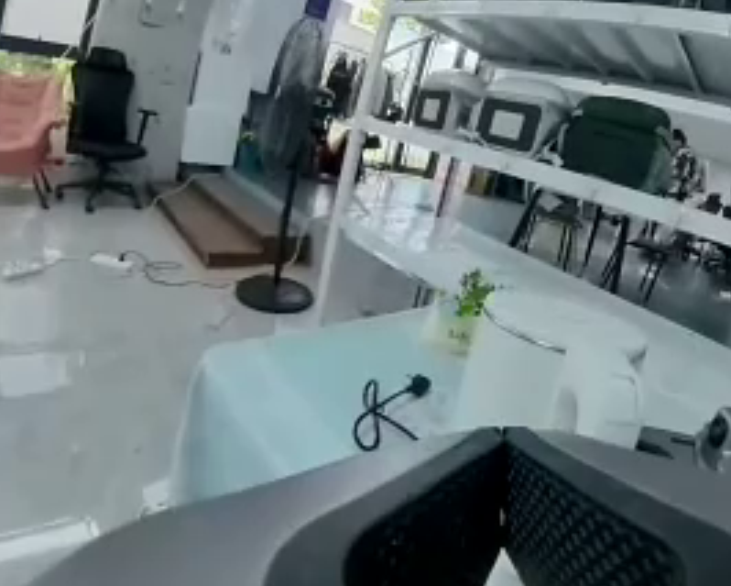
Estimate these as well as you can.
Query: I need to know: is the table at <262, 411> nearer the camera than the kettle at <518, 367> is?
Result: no
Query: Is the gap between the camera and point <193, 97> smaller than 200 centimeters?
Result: no
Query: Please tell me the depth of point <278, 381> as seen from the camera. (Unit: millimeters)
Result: 632 millimeters from the camera.
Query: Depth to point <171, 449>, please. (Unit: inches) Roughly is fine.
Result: Maybe 52 inches.
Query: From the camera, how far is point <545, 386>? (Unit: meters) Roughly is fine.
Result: I'd say 0.25 meters.
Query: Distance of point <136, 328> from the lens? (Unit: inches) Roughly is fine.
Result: Somewhere near 74 inches.
